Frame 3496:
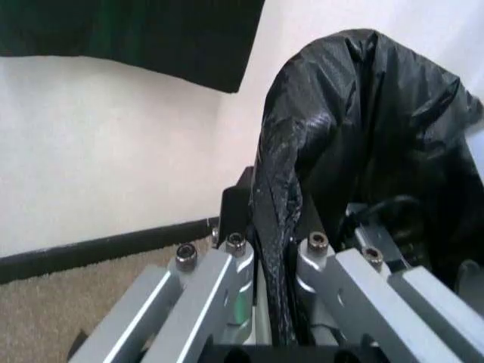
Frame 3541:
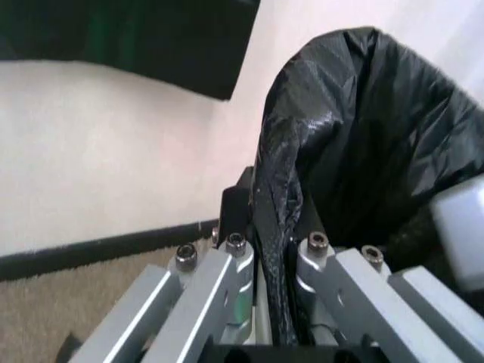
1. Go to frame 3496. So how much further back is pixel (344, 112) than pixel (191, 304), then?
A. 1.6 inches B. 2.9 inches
B. 2.9 inches
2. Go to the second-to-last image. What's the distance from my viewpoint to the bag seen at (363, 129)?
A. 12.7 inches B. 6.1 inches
B. 6.1 inches
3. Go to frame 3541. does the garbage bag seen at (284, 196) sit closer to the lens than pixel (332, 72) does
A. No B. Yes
B. Yes
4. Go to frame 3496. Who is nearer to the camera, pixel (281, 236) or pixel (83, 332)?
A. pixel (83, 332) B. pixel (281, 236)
B. pixel (281, 236)
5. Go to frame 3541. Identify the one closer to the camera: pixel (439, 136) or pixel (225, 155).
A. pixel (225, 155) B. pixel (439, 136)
B. pixel (439, 136)
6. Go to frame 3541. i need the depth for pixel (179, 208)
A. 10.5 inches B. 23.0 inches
B. 23.0 inches
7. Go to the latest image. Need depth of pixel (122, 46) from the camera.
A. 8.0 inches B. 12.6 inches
B. 12.6 inches
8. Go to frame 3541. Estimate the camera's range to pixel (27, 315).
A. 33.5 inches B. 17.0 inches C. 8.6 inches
B. 17.0 inches
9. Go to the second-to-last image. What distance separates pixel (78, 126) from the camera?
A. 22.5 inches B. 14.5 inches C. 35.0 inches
B. 14.5 inches
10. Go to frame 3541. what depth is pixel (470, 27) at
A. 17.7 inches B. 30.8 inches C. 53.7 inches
B. 30.8 inches
